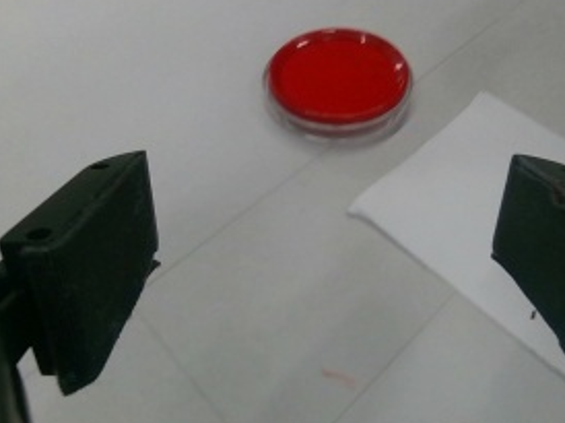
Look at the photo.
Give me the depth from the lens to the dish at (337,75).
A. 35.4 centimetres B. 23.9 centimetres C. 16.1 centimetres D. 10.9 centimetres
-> B
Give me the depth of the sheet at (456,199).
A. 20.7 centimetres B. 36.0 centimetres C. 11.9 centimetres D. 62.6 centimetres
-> A
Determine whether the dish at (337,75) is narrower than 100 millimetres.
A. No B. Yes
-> B
